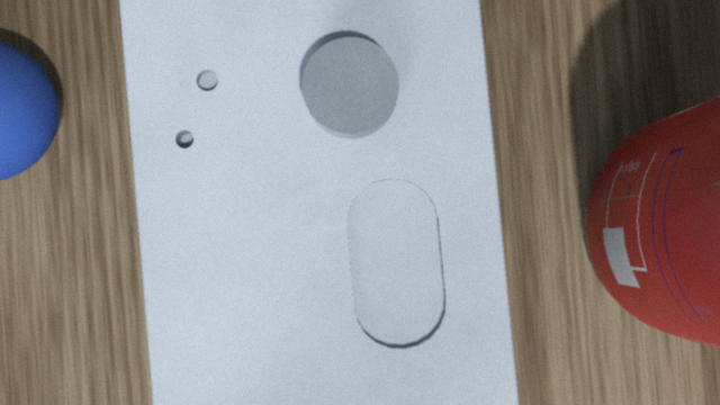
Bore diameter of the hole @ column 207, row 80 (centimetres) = 0.6
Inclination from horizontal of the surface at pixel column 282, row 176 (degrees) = 0
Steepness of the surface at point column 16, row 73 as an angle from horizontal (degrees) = 53
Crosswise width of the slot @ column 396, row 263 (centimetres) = 2.4
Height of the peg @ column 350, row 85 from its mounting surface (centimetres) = 1.2
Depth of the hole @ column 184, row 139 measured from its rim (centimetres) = 0.8
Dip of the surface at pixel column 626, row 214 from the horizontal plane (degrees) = 90
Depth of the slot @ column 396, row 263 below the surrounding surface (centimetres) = 0.4
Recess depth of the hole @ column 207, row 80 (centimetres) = 0.5
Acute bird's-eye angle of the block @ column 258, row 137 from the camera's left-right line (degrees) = 85
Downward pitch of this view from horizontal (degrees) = 88
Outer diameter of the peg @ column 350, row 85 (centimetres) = 2.5
